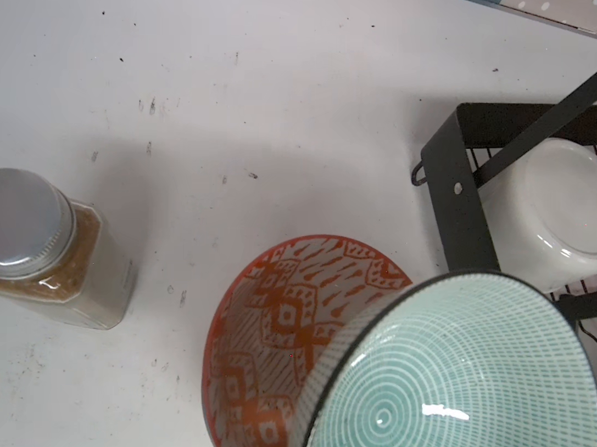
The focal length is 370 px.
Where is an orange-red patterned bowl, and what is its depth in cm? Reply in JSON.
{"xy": [306, 286], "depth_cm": 20.3}
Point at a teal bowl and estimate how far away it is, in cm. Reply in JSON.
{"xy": [448, 414], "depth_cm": 15.3}
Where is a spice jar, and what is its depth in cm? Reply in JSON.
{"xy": [35, 241], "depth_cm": 15.0}
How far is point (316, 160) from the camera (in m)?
0.322
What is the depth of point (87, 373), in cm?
24.2
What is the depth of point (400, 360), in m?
0.147
